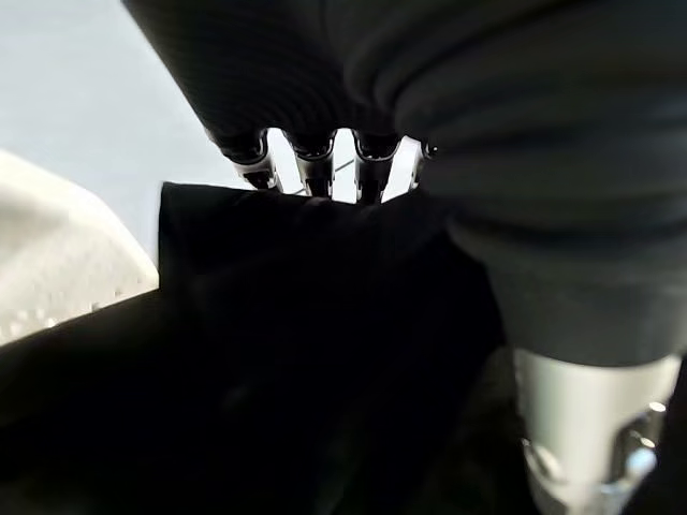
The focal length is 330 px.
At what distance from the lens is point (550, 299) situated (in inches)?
2.41

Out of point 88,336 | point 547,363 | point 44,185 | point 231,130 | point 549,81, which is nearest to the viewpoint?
point 549,81

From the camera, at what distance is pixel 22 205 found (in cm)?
17.9

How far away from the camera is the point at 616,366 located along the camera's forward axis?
6.3 centimetres

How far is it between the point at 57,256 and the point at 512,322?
0.235 meters

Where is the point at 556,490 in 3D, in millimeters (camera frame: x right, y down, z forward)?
(53, 55, 86)

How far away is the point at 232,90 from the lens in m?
0.080

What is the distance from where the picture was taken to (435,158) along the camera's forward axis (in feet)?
0.222

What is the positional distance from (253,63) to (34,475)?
16.5 cm

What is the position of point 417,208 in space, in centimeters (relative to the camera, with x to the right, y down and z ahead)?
(2.6, -2.7, 13.4)

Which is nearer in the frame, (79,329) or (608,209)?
(608,209)

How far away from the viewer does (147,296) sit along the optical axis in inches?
5.89

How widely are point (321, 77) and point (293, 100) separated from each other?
0.039 ft

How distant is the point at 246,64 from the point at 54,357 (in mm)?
145

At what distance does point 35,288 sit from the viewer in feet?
0.607

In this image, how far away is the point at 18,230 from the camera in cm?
17.9

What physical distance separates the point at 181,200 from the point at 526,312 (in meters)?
0.149

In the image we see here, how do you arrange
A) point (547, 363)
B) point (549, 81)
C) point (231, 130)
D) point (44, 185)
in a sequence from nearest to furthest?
point (549, 81), point (547, 363), point (231, 130), point (44, 185)

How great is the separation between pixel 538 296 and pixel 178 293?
135 mm

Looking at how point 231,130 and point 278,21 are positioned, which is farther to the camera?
point 231,130

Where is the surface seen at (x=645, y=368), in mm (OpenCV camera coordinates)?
(55, 17, 62)

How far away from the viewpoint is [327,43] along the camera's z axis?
61 mm

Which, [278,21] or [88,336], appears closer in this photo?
[278,21]
